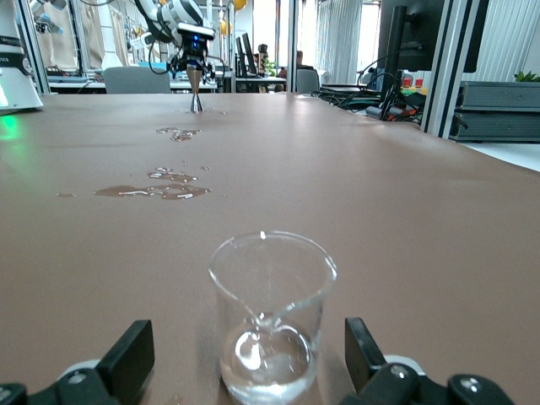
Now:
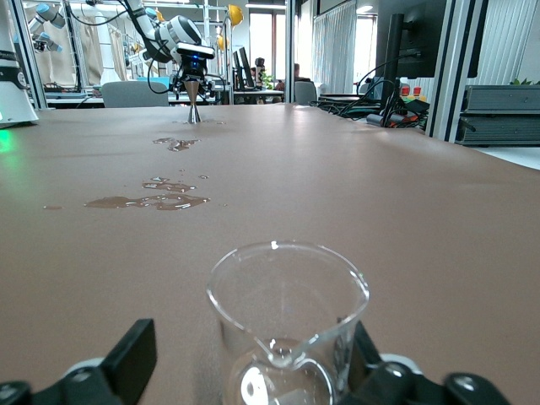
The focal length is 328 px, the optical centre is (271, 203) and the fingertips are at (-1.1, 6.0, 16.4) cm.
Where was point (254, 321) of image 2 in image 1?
[247, 299]
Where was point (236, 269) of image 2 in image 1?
[233, 255]
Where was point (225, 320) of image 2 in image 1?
[223, 292]
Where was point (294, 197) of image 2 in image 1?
[290, 189]
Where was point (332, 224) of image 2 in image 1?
[323, 216]
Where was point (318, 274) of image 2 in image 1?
[299, 260]
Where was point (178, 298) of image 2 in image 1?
[182, 279]
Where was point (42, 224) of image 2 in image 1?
[56, 211]
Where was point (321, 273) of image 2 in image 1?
[302, 259]
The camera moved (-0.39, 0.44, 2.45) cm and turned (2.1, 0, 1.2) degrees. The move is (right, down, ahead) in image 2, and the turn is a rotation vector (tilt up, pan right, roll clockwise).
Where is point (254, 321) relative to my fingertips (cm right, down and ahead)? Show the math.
Same point in image 1: (247, 299)
Lens distortion: small
Corrected for the turn = (247, 299) rotated by (-2.1, 0, -1.2) degrees = (249, 313)
Disparity in y = 313 − 321 = -8 px, too small to triangulate
Depth by eye ≈ 17.7 cm
Right of the camera = (x − centre x) × depth / focal length = (254 − 271) × 17.7 / 328 = -0.9 cm
Down from the camera = (y − centre y) × depth / focal length = (321 − 203) × 17.7 / 328 = 6.4 cm
Offset = (right, down, depth) − fingertips = (-0.9, 6.4, 17.7) − (-1.1, 6.0, 16.4) = (0.2, 0.4, 1.3) cm
Between the fingers? maybe
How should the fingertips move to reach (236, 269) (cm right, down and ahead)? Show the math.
Same point in image 1: (233, 255)
Lens distortion: small
Corrected for the turn = (233, 255) rotated by (-2.1, 0, -1.2) degrees = (234, 268)
Disparity in x = 234 − 236 = -2 px, too small to triangulate
Depth by eye ≈ 21.4 cm
Right of the camera = (x − centre x) × depth / focal length = (236 − 271) × 21.4 / 328 = -2.3 cm
Down from the camera = (y − centre y) × depth / focal length = (269 − 203) × 21.4 / 328 = 4.3 cm
Offset = (right, down, depth) − fingertips = (-2.3, 4.3, 21.4) − (-1.1, 6.0, 16.4) = (-1.2, -1.7, 5.0) cm
Between the fingers? no
